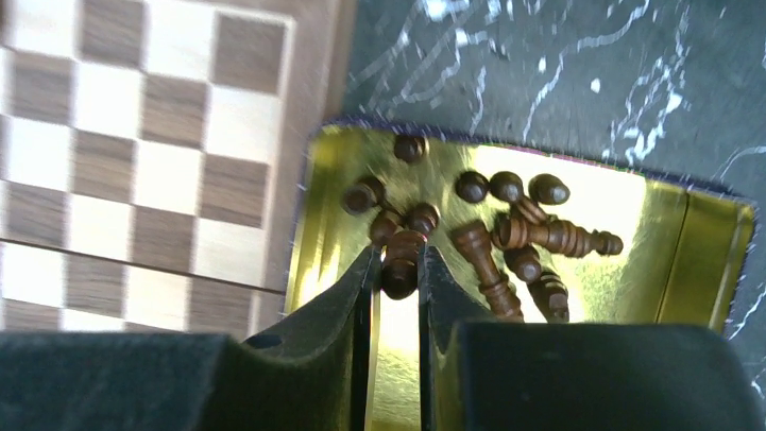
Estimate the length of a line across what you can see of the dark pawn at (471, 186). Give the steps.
Actual size: about 1.6 cm
Opposite edges: (457, 179), (487, 194)
Size in pixels = sqrt((487 - 457)^2 + (194 - 179)^2) = 34 px
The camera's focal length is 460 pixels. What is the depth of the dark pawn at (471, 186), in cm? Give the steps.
Depth = focal length * actual size / size in pixels = 460 * 1.6 / 34 = 21.6 cm
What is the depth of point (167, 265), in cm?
21.2
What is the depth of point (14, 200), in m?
0.21
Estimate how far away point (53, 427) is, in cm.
3.0
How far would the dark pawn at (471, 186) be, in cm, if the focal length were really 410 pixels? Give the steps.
Depth = focal length * actual size / size in pixels = 410 * 1.6 / 34 = 19.3 cm
